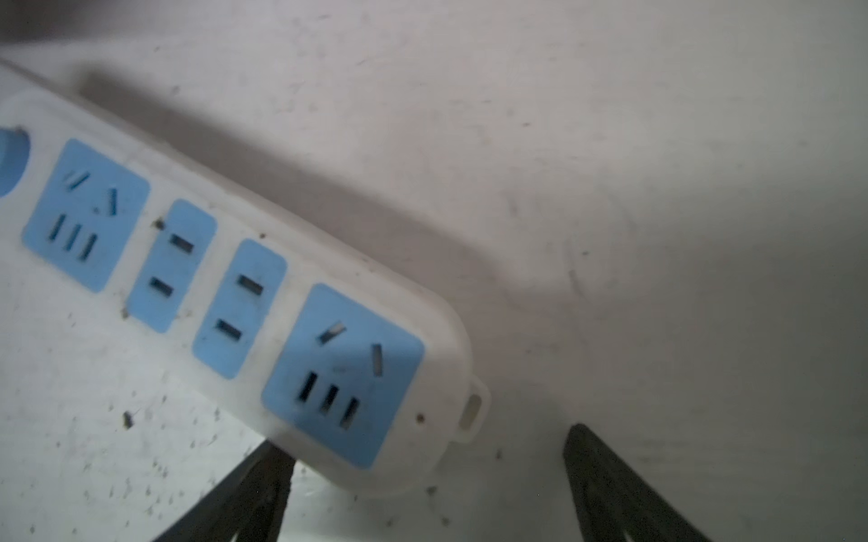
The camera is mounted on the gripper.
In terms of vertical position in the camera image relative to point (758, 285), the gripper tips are further down.
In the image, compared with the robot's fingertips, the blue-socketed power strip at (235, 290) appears higher.
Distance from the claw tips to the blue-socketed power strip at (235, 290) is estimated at 7 centimeters.
